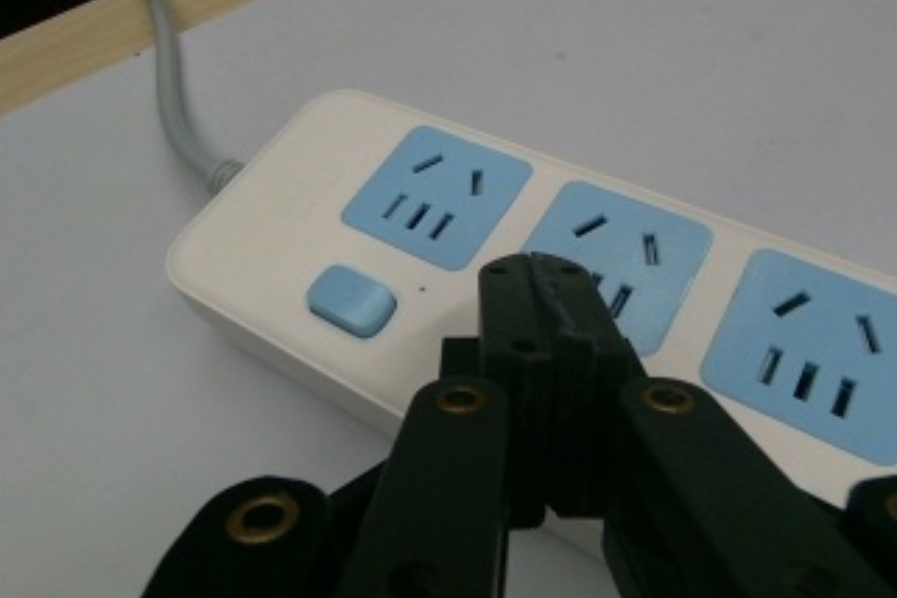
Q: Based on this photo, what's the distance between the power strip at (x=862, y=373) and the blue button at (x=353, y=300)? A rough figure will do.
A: I get 10 cm.
